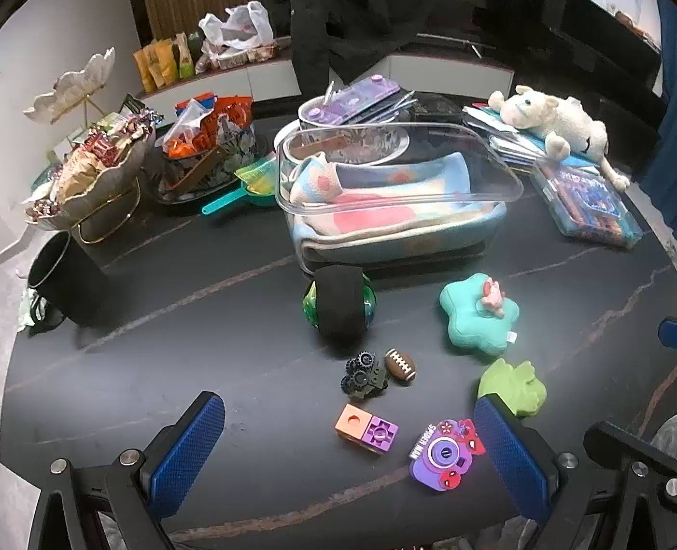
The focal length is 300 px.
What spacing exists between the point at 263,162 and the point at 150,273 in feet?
0.65

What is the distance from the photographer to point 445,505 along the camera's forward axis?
172 millimetres

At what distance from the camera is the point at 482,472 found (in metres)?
0.18

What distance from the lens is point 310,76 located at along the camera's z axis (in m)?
1.12

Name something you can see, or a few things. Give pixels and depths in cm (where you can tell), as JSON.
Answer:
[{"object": "folded pastel blanket", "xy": [386, 210]}, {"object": "dark marbled table", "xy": [202, 339], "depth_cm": 26.7}, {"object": "black-and-green wheel", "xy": [340, 304], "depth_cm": 22.2}]

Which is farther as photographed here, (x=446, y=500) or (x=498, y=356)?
(x=498, y=356)

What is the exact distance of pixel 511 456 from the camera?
68mm

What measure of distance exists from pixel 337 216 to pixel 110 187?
0.33 m

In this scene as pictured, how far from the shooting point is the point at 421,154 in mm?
352

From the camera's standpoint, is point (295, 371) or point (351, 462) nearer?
point (351, 462)

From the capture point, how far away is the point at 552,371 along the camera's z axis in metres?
0.23

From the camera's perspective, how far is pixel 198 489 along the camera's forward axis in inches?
7.18

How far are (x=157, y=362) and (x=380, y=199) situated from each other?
312 millimetres

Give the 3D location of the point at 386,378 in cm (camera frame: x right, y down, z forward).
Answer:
(3.8, 8.2, 22.6)

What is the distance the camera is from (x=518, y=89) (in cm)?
42.3

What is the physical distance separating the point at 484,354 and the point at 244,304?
0.778 feet

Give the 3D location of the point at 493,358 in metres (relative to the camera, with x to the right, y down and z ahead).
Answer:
(0.143, 0.074, 0.241)

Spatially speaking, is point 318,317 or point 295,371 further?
point 295,371
